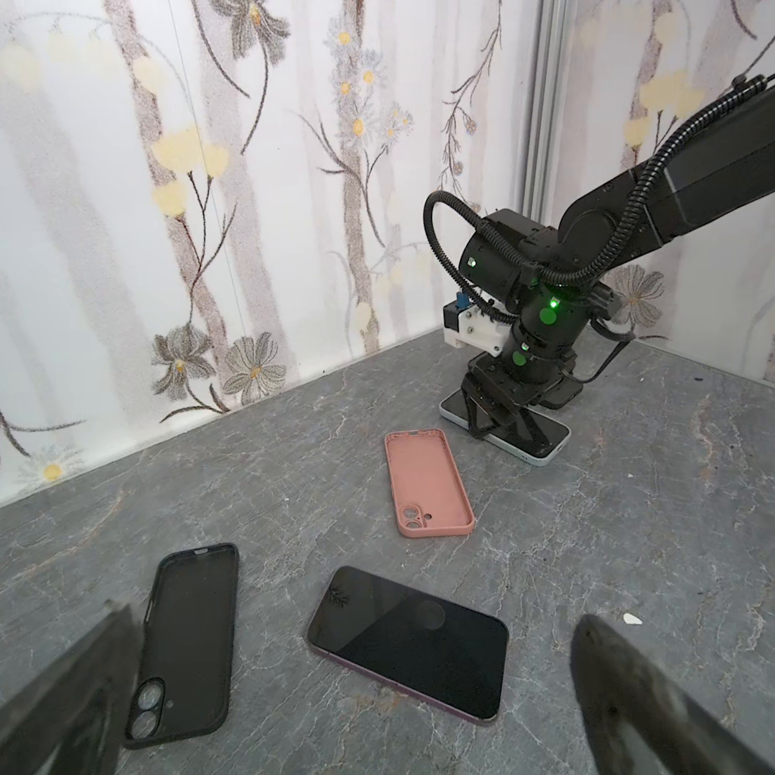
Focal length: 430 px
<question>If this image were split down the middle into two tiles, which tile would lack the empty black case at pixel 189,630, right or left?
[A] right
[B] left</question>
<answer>A</answer>
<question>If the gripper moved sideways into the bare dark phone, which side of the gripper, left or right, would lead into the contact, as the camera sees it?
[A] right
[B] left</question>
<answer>A</answer>
